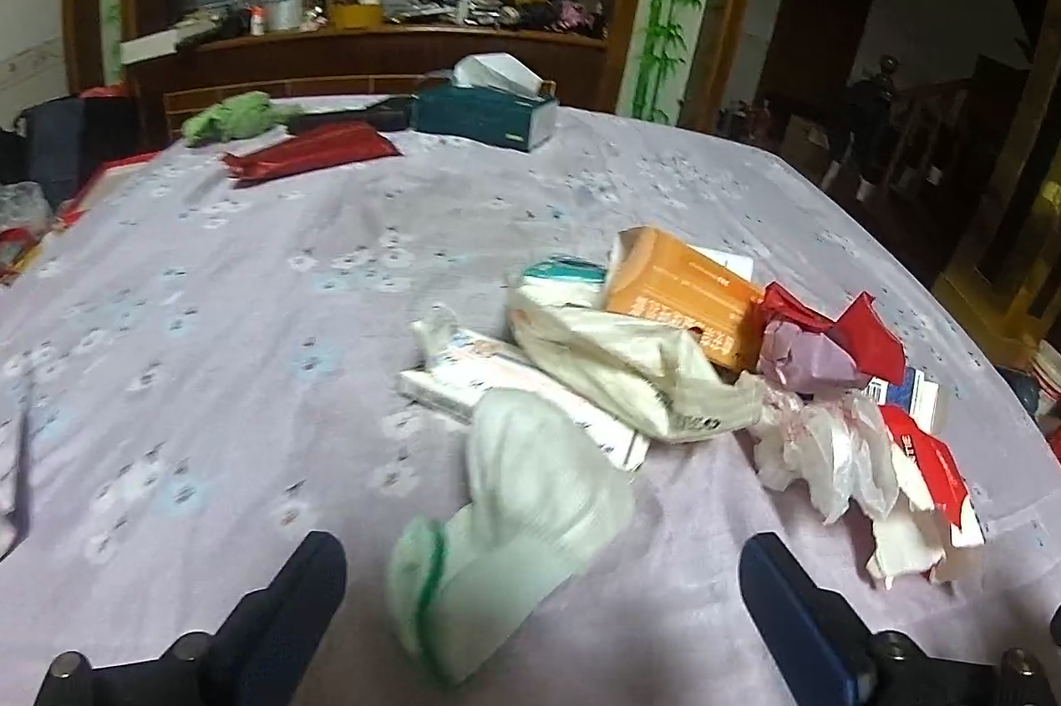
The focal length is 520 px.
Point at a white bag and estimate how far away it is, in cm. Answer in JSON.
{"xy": [646, 370], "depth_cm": 20.8}
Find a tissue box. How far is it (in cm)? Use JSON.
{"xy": [484, 114], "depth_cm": 49.7}
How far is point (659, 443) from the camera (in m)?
0.235
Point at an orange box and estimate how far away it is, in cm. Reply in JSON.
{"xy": [660, 276], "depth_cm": 22.6}
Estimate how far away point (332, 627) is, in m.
0.153
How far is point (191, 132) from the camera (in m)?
0.434
